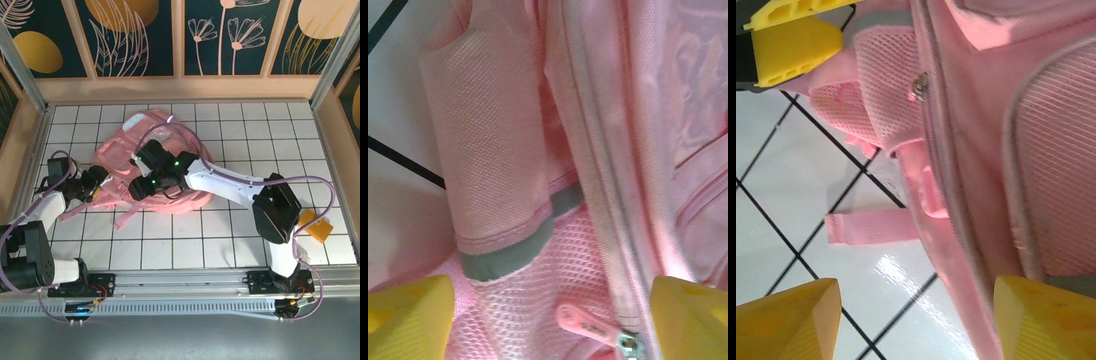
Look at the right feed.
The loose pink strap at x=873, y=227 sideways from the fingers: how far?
1.2 inches to the left.
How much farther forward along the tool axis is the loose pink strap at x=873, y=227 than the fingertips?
~5.0 inches.
